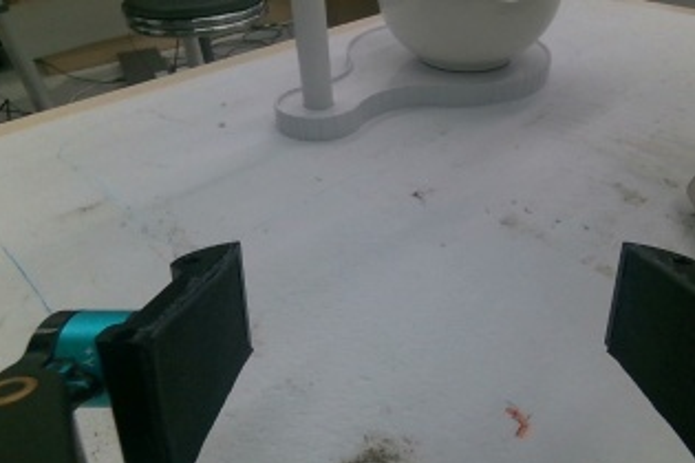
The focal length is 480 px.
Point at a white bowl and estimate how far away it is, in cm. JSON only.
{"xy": [466, 36], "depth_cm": 32.5}
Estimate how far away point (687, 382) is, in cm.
8.3
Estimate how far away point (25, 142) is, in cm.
31.1
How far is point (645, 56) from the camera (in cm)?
43.2
